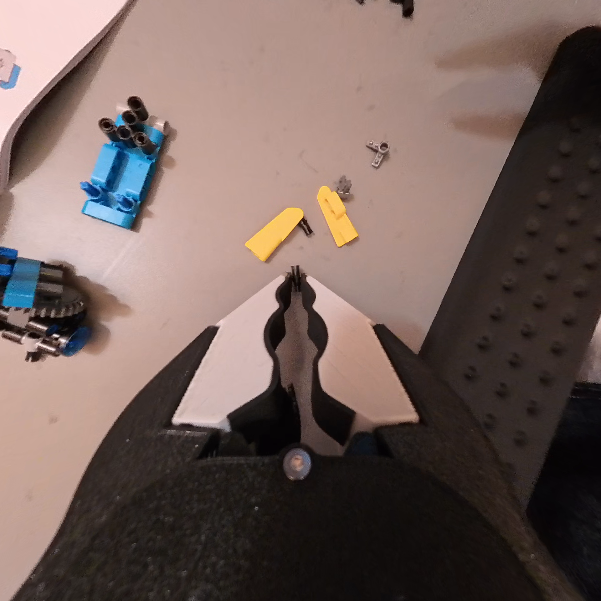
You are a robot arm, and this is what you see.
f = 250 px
depth of the spot at (249, 585)
Reply in plain English. Looks like 3.8 cm.
Compute the depth of the spot at (296, 482) in camera coordinates. Reply in plain English. The spot at (296, 482) sits about 5.0 cm away.
does the spot at (335, 74) sit closer to the lens than the spot at (83, 110) does
(yes/no) No
